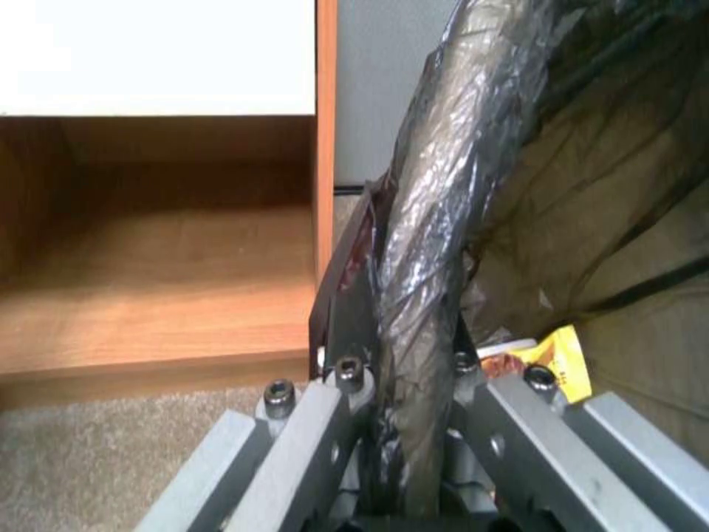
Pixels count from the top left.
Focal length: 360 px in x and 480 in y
**Quick one: depth of the spot at pixel <323, 156>?
Options: 26.7 centimeters | 8.0 centimeters | 4.4 centimeters | 14.6 centimeters**
26.7 centimeters

**How much is the distance from the spot at pixel <50, 186> to the spot at pixel <259, 74>?
Options: 30.5 centimeters | 126.9 centimeters | 78.9 centimeters | 49.0 centimeters**
49.0 centimeters

**Estimate the distance from the camera to the spot at pixel <235, 256>.
Options: 100.3 centimeters | 48.6 centimeters**
48.6 centimeters

**What's the camera's distance to the spot at pixel <259, 74>?
Options: 12.2 centimeters | 7.7 centimeters | 19.2 centimeters | 30.3 centimeters**
19.2 centimeters

**Estimate how far from the lens the spot at pixel <159, 462> is.
Options: 81.8 centimeters | 39.6 centimeters | 19.2 centimeters**
39.6 centimeters

**Based on this photo, what's the distance between the spot at pixel <93, 43> and the spot at pixel <207, 264>?
Options: 31.2 centimeters | 16.7 centimeters**
31.2 centimeters

